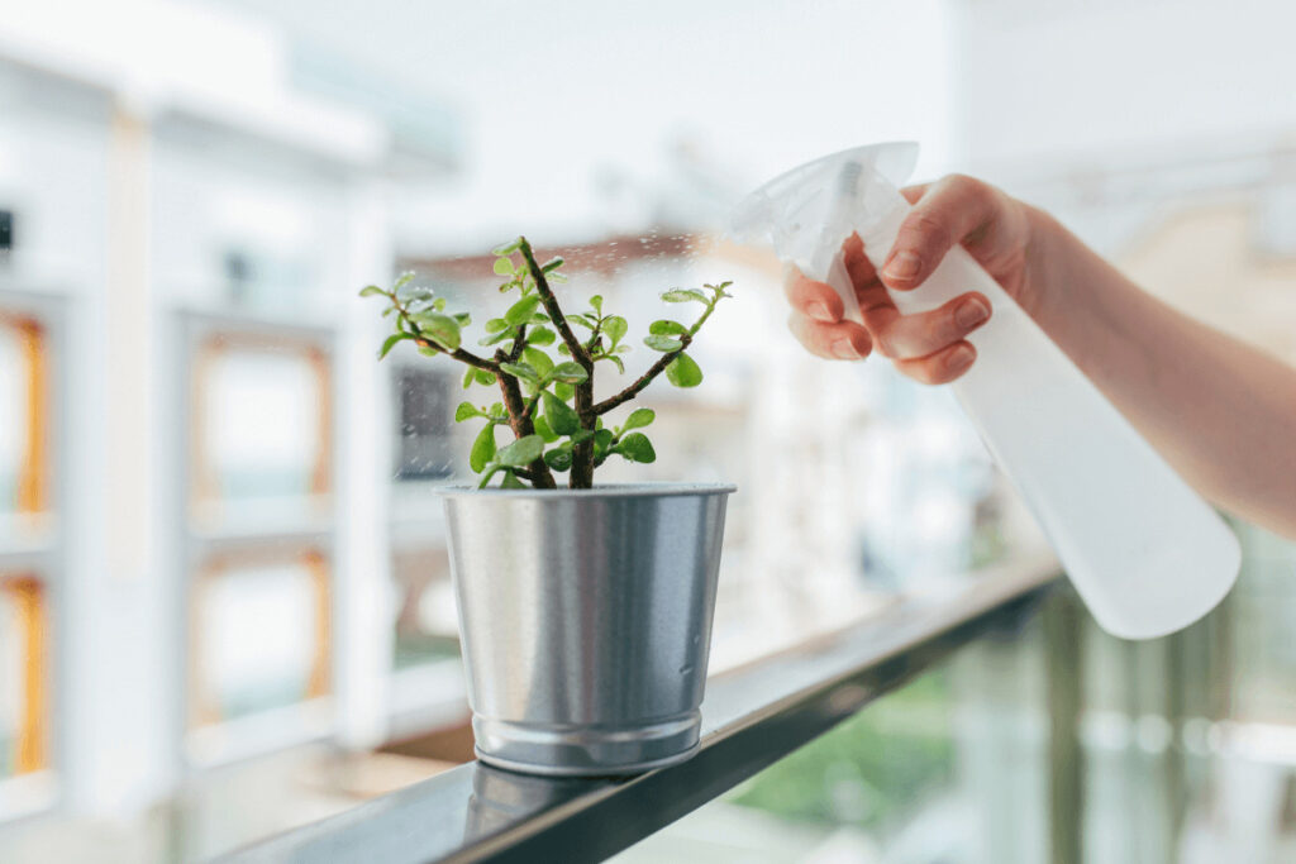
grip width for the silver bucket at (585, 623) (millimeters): 103
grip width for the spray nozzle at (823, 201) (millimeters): 35
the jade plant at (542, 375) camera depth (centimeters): 48.6
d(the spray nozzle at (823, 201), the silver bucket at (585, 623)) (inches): 8.1
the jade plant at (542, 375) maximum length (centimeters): 13.7
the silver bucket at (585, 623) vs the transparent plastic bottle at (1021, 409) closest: silver bucket
